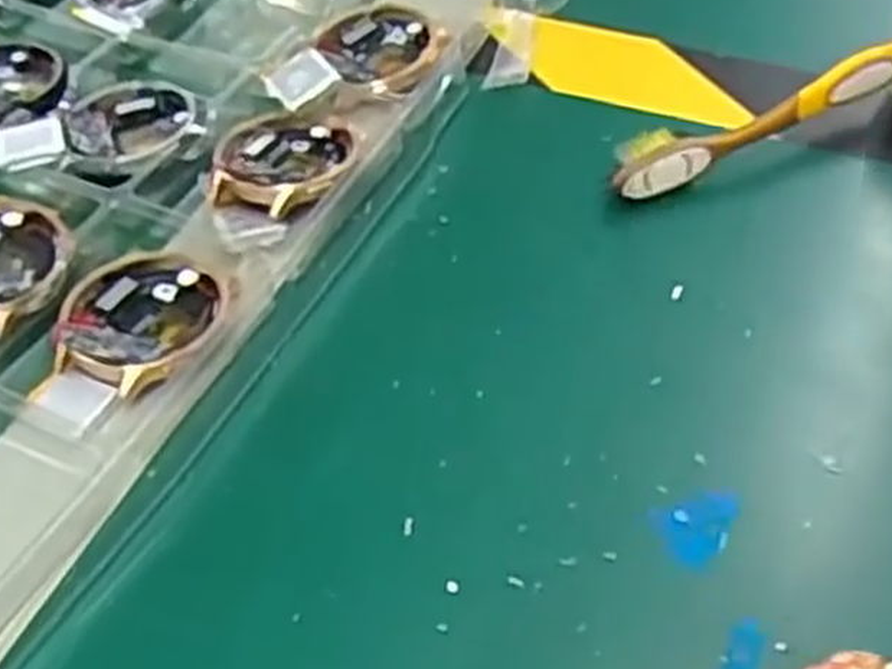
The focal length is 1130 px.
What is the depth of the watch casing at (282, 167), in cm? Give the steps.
Opposite edges: (212, 166), (351, 166)
True size ≈ 4.3 cm
Size in the image = 351 − 212 = 139 px
Depth = focal length × true size / size in the image = 1130 × 4.3 / 139 = 35.0 cm
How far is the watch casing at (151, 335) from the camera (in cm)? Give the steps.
Opposite edges: (54, 324), (220, 323)
True size ≈ 4.5 cm
Size in the image = √((220 − 54)² + (324 − 323)²) = 166 px
Depth = focal length × true size / size in the image = 1130 × 4.5 / 166 = 30.6 cm
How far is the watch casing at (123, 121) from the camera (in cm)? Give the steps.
Opposite edges: (66, 147), (197, 102)
True size ≈ 4.6 cm
Size in the image = √((197 − 66)² + (147 − 102)²) = 139 px
Depth = focal length × true size / size in the image = 1130 × 4.6 / 139 = 37.4 cm
